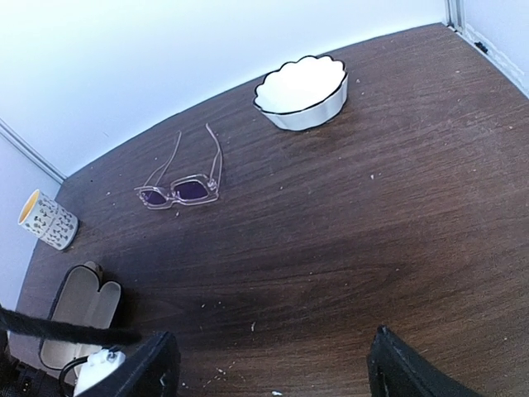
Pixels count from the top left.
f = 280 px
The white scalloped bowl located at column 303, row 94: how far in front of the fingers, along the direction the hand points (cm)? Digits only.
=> 37.4
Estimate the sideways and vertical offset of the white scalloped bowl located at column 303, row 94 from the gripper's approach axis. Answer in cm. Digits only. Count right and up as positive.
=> [5.1, 6.6]
